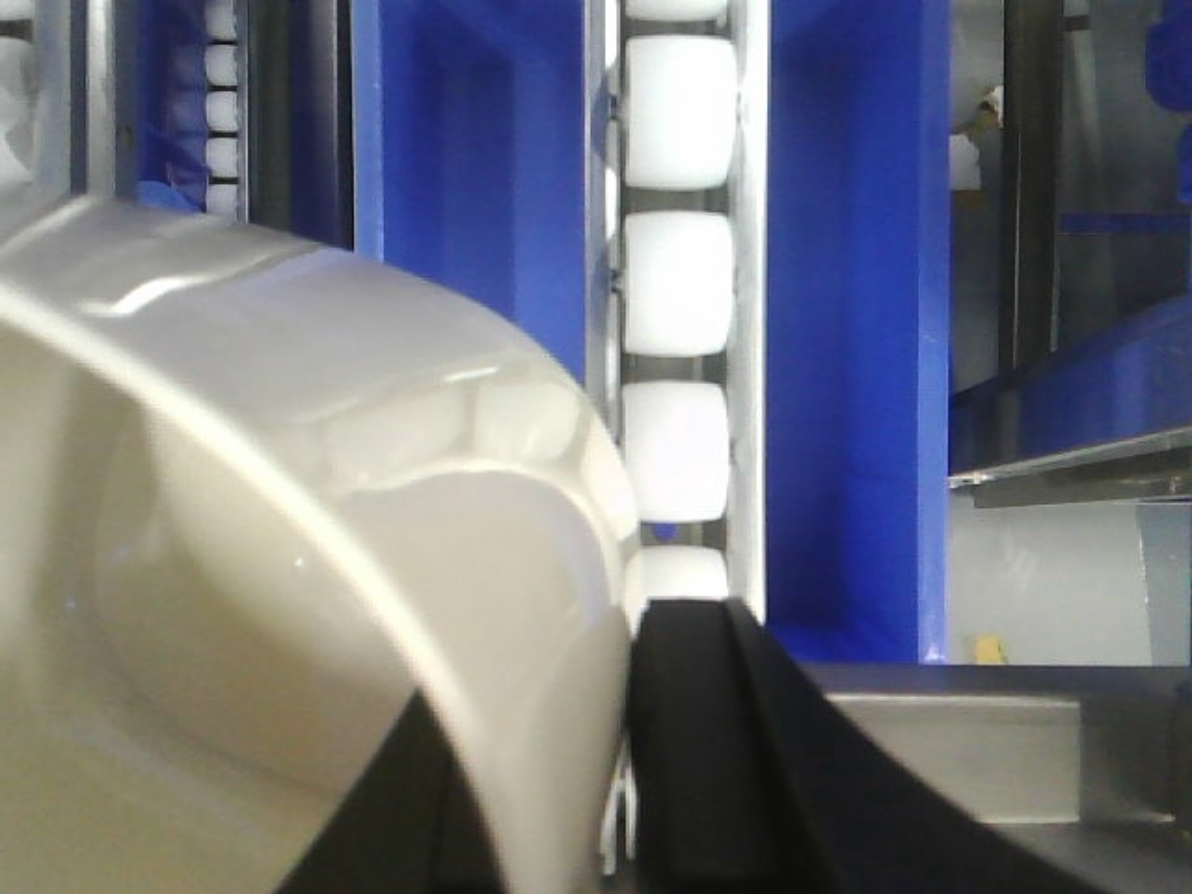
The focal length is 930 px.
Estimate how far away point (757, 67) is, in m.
0.202
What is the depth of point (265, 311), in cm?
8.9
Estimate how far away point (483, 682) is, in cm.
8.0
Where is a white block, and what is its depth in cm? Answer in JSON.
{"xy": [680, 261], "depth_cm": 19.8}
